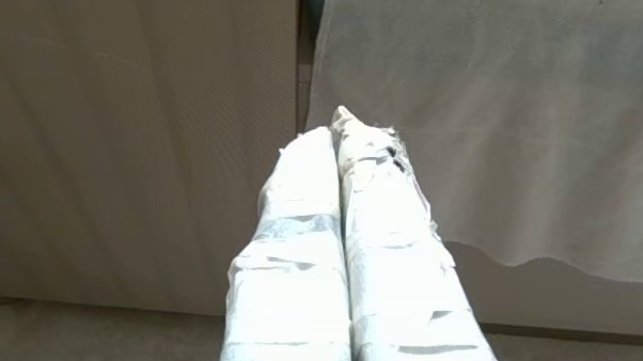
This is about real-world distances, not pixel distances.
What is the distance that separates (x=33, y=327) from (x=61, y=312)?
0.032 meters

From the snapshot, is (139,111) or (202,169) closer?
(139,111)

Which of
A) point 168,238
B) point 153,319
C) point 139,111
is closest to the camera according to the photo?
point 139,111

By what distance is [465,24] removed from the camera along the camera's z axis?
1.105ft

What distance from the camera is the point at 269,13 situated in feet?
1.014

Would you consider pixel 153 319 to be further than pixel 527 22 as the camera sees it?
Yes

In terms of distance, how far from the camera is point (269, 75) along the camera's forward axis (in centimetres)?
34.6

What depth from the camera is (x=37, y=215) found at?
1.681 feet

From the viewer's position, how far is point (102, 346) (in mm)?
699

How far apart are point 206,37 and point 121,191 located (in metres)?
0.182

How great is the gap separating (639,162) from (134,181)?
1.037 feet

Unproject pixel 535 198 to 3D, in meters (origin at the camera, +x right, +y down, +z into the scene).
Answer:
(0.138, 0.012, 0.455)

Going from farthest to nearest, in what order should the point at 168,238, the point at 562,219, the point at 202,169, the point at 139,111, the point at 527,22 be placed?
1. the point at 168,238
2. the point at 562,219
3. the point at 202,169
4. the point at 139,111
5. the point at 527,22

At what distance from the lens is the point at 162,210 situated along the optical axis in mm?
486

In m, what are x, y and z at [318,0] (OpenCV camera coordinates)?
(-0.003, -0.090, 0.341)

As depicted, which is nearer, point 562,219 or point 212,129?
point 212,129

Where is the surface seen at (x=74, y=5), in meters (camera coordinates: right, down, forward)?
(-0.116, -0.081, 0.310)

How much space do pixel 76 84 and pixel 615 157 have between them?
312 mm

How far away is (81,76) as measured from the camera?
35.5cm

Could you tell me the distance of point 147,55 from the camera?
337mm

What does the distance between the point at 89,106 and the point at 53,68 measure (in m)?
0.035

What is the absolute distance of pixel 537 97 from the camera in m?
0.375

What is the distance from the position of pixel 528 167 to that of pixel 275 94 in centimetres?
16.9
